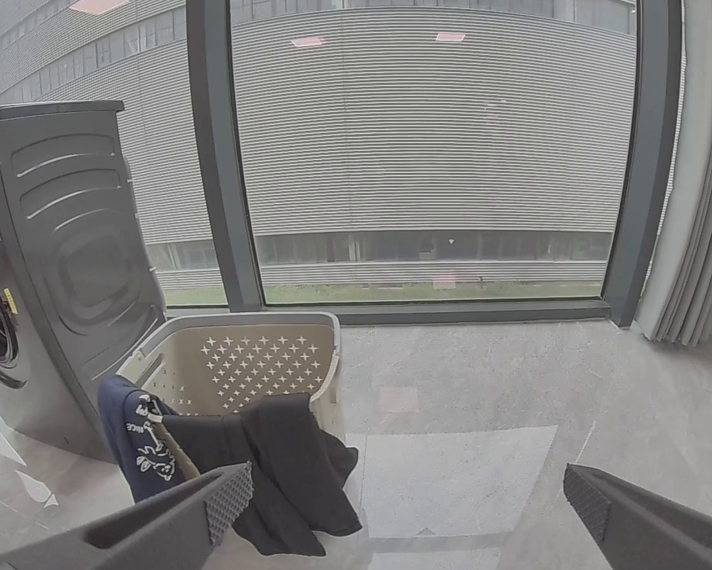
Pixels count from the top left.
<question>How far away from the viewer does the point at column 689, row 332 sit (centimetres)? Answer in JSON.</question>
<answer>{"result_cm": 85.7}</answer>
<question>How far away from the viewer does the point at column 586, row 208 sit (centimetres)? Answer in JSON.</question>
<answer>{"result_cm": 109.3}</answer>
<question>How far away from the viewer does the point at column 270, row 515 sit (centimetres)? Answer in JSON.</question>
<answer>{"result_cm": 44.0}</answer>
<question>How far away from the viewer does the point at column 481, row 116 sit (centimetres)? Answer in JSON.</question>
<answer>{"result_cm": 101.0}</answer>
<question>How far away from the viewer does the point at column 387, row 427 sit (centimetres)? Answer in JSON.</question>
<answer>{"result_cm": 81.8}</answer>
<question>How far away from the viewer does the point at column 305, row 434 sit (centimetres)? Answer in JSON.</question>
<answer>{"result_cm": 41.3}</answer>
